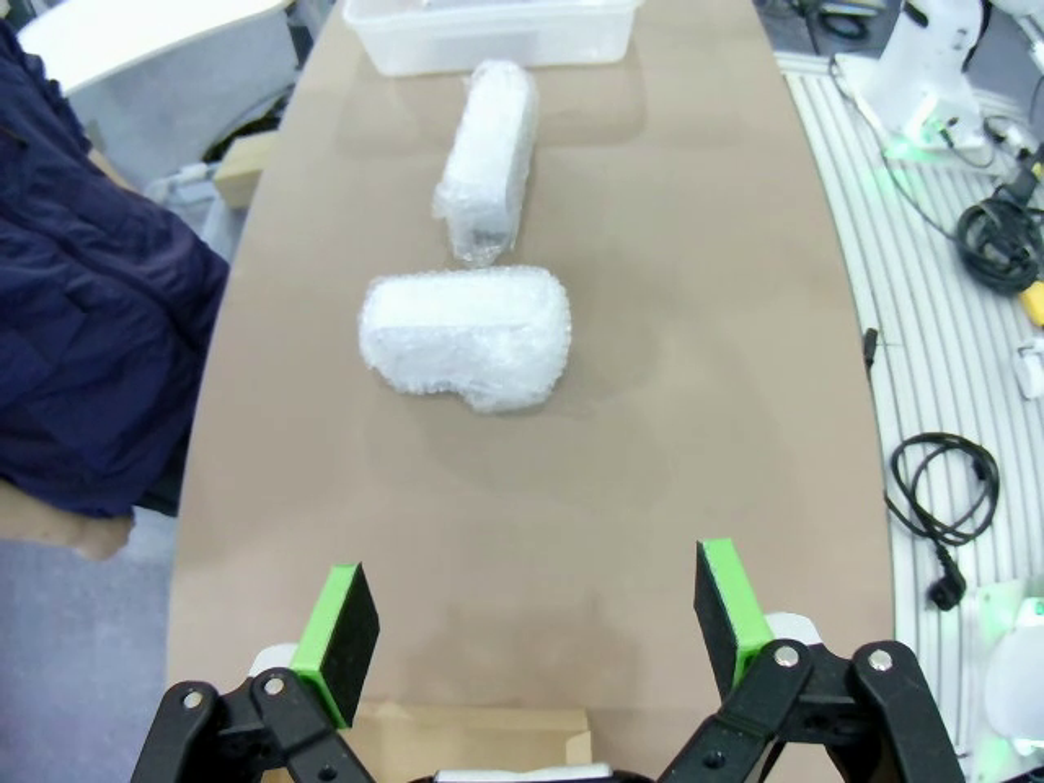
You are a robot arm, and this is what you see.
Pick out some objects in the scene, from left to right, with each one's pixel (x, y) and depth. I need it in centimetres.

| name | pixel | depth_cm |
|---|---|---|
| cardboard box | [237, 178] | 149.1 |
| cardboard box | [397, 744] | 38.2 |
| clear plastic container | [400, 38] | 54.7 |
| bubble wrapped package | [480, 194] | 45.6 |
| bubble wrapped package | [498, 340] | 40.0 |
| black power cable | [850, 28] | 189.3 |
| black power cable | [945, 592] | 47.8 |

